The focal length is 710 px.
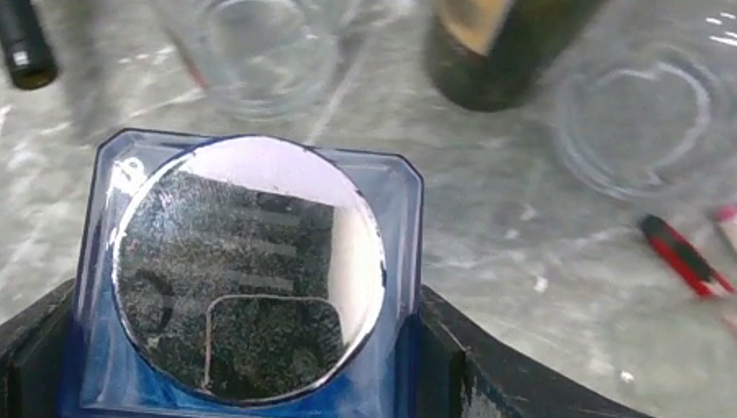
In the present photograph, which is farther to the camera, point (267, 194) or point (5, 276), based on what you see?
point (5, 276)

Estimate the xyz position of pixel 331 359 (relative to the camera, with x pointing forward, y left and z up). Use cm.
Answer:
(10.7, 0.6, -2.3)

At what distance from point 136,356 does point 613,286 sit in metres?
0.348

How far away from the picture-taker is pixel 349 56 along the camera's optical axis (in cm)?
43.1

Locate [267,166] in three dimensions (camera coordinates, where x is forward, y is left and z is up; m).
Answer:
(0.113, 0.016, 0.007)

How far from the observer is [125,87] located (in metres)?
0.424

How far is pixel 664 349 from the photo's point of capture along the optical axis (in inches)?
16.06

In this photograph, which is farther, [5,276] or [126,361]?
[5,276]

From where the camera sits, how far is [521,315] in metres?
0.409

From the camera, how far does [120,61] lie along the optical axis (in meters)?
0.427

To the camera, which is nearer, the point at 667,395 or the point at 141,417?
the point at 141,417

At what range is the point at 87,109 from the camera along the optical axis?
1.382 feet

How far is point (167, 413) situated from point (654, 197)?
1.197ft

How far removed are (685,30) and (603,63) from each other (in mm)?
126

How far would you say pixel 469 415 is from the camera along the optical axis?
95 millimetres

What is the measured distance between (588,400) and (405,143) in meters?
0.341

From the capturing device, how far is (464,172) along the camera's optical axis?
42.2 cm

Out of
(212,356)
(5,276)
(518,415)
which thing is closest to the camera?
(518,415)

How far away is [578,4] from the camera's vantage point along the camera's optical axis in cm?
28.9

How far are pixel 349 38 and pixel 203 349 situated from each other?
35.2 centimetres

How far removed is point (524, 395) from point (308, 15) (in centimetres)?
26.6

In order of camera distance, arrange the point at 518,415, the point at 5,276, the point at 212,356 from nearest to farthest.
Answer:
the point at 518,415 < the point at 212,356 < the point at 5,276

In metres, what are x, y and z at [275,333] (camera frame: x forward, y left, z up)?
(0.107, 0.014, -0.019)
